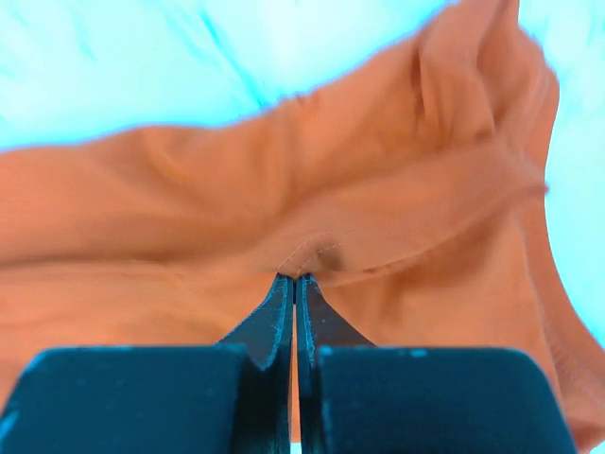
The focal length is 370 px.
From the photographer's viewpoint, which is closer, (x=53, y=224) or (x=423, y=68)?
(x=423, y=68)

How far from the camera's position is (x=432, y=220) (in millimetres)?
194

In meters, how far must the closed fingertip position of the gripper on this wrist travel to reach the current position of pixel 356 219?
0.062

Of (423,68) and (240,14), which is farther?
(240,14)

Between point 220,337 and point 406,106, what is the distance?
168 mm

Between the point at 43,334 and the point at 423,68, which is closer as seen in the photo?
the point at 423,68

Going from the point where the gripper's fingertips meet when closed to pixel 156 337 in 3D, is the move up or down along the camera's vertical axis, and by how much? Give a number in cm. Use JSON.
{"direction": "down", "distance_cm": 4.3}

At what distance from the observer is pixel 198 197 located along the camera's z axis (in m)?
0.209

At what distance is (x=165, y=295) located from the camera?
20.9cm

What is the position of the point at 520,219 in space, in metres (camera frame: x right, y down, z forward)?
(0.120, -0.004, 0.201)

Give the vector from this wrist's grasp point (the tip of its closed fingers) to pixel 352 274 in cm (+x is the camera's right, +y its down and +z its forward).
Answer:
(2.9, 0.4, 4.7)

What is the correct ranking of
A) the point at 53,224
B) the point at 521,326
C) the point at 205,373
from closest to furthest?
the point at 205,373, the point at 521,326, the point at 53,224

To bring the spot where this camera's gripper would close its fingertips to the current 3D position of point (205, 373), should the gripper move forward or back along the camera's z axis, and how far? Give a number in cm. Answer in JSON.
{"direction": "back", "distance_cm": 11.6}

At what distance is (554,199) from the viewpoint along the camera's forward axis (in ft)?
0.705

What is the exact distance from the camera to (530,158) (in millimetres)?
209

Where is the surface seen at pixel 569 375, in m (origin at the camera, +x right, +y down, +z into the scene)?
(0.152, 0.084, 0.207)

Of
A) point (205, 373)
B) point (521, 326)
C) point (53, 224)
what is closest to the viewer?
point (205, 373)

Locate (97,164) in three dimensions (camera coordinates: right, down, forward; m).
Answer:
(-0.116, -0.036, 0.209)

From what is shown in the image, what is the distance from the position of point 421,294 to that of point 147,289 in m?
0.151

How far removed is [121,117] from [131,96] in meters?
0.014

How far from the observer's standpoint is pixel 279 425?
0.061 m

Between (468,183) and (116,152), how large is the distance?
19.5 centimetres

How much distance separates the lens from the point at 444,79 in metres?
0.192

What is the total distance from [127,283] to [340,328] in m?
0.162

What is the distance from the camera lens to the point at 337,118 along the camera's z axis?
0.657 feet

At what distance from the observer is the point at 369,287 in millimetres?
202

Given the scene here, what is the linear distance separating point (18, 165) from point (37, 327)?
0.318ft
